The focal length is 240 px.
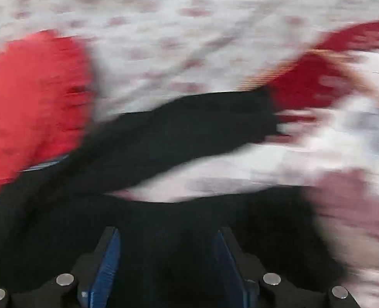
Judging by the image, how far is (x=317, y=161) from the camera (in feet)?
0.847

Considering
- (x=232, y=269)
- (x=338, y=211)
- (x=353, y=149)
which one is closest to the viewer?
(x=232, y=269)

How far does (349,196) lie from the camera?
21.2 centimetres

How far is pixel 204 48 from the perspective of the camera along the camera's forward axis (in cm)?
44.5

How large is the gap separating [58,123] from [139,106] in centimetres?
17.0

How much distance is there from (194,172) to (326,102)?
0.213m

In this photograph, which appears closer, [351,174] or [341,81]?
[351,174]

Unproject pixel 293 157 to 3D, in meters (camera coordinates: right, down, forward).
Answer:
(0.128, 0.002, 0.272)

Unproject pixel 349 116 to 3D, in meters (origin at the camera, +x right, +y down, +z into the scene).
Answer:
(0.207, -0.052, 0.255)

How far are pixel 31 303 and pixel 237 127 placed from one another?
11.87 inches

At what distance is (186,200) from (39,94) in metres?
0.350

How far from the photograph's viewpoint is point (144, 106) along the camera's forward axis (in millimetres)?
484

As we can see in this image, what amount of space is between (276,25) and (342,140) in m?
0.300

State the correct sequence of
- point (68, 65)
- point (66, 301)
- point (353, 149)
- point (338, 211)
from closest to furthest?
point (66, 301) → point (338, 211) → point (353, 149) → point (68, 65)

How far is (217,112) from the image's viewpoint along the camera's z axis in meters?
0.322

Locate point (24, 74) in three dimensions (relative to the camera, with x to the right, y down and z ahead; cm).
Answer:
(-32.2, -16.9, 37.3)

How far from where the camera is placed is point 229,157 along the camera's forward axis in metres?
0.308

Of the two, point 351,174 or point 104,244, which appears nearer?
point 104,244

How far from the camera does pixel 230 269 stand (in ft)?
0.298

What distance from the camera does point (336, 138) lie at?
0.265m

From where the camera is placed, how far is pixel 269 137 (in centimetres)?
31.5

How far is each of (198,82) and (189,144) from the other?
0.198 meters

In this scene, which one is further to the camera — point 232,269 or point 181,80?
point 181,80
